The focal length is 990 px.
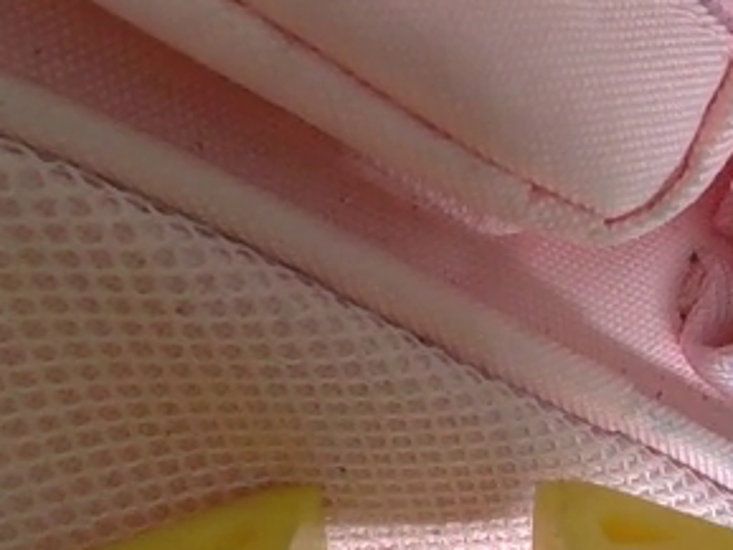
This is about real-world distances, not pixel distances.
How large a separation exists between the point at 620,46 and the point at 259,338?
42mm

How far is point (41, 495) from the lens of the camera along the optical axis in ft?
0.266

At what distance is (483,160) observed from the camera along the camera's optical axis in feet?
0.297

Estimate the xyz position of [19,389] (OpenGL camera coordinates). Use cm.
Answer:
(-2.7, -0.9, -7.9)

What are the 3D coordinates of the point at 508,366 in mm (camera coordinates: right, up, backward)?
(13, -8, -94)

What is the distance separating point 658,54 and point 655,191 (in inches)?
0.53

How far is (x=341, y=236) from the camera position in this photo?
0.088 m

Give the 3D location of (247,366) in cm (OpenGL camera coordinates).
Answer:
(-1.0, -0.7, -8.5)

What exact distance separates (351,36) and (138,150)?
0.020 meters

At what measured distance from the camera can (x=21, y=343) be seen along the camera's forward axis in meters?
0.078

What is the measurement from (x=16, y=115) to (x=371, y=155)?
0.031m

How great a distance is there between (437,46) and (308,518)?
0.042 meters

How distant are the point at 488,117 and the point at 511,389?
26mm

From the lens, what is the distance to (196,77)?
87 millimetres

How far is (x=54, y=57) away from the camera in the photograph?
0.083m

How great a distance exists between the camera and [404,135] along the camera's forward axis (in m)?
0.087

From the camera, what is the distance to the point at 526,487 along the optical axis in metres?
0.097

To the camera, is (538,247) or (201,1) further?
(538,247)

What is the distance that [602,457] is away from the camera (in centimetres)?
10.0
